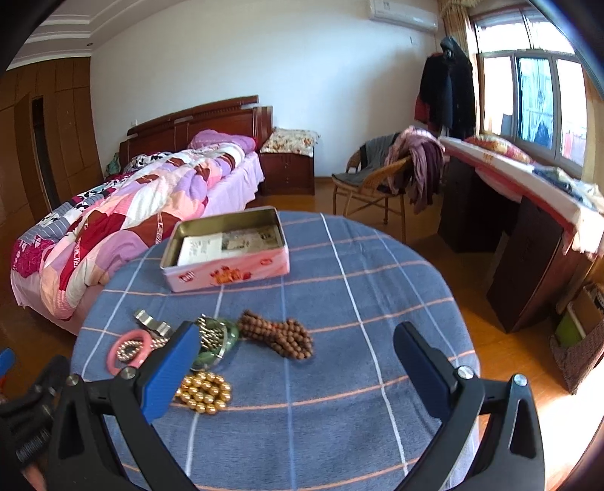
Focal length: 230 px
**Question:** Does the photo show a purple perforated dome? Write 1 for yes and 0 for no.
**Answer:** 0

